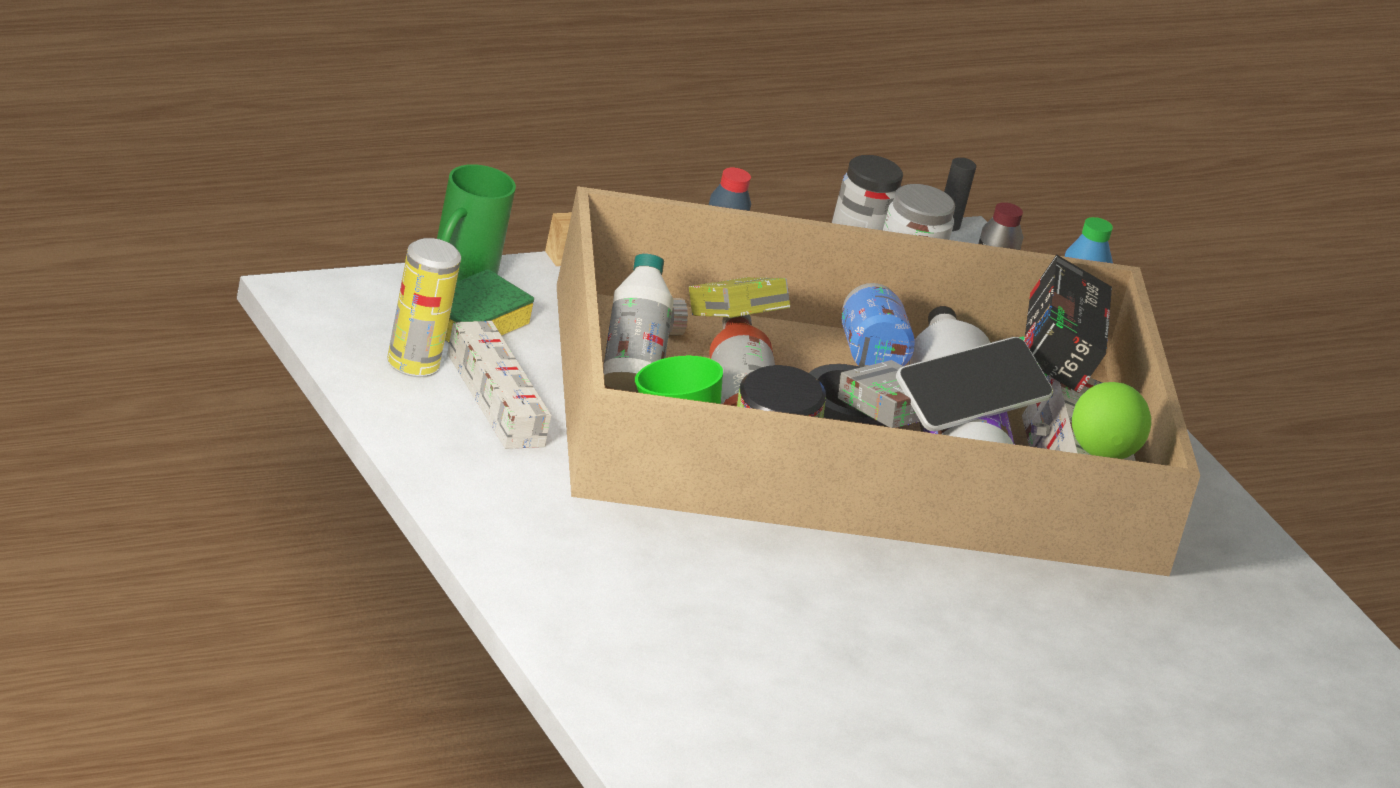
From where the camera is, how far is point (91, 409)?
5.487 metres

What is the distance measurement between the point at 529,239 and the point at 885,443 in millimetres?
1878

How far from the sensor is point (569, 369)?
4.404 m

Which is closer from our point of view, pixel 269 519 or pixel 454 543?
pixel 454 543

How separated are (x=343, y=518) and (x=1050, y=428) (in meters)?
1.244

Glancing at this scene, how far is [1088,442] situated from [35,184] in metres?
2.068

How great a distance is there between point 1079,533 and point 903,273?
41.8 centimetres

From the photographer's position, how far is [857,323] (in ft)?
14.626

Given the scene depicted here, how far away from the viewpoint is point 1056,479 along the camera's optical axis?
4288 millimetres

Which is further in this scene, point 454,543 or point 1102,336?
point 1102,336

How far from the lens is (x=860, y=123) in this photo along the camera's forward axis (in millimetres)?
6560

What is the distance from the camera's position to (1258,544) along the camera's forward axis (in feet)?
14.576

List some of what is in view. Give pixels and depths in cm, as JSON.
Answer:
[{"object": "can", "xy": [782, 391], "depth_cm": 431.0}]

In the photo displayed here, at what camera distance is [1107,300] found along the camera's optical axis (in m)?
4.549

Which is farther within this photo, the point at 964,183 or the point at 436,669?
the point at 436,669

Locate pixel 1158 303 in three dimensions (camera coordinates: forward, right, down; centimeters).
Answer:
(627.2, 65.1, -12.8)

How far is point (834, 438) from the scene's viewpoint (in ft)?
13.932

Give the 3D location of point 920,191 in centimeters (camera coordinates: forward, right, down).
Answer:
(467.9, 23.3, -21.4)
